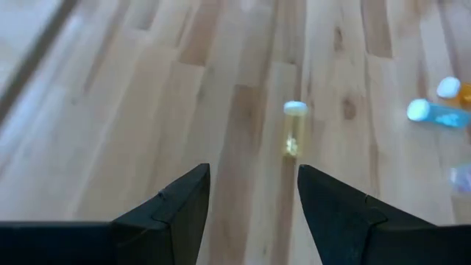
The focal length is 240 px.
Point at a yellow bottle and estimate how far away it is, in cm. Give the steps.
Pixel: (295, 109)
Edge pixels: (294, 157), (296, 102)
Apparent size = √((296 - 294)² + (157 - 102)²) = 55 px
Physical size ≈ 6.4 cm
Distance from the camera = focal length × physical size / apparent size = 240 × 6.4 / 55 = 27.9 cm
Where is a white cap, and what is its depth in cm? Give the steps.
Pixel: (450, 84)
Edge pixels: (446, 98), (451, 77)
Apparent size = √((451 - 446)² + (98 - 77)²) = 22 px
Physical size ≈ 2.8 cm
Distance from the camera = focal length × physical size / apparent size = 240 × 2.8 / 22 = 30.5 cm
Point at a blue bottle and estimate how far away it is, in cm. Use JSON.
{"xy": [424, 111], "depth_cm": 29.0}
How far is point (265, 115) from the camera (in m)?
0.295
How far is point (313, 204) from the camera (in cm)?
9.0
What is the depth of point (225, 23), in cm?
35.0
